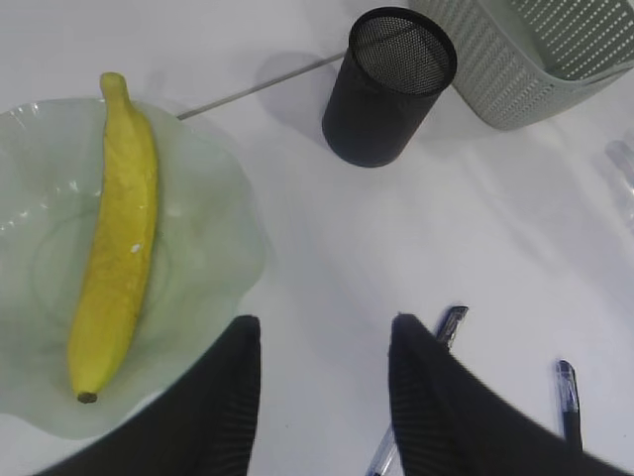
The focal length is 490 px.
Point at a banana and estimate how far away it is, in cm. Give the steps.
Position in the image: (114, 238)
Edges: (99, 390), (134, 107)
Apparent size = √((134 − 99)² + (390 − 107)²) = 285 px
Physical size ≈ 17.6 cm
Distance from the camera = focal length × physical size ÷ apparent size = 490 × 17.6 ÷ 285 = 30.3 cm
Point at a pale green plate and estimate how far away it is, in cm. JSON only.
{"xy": [218, 208], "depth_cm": 35.7}
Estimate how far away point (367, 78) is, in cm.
33.9
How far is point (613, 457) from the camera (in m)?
0.37
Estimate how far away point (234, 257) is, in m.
0.36
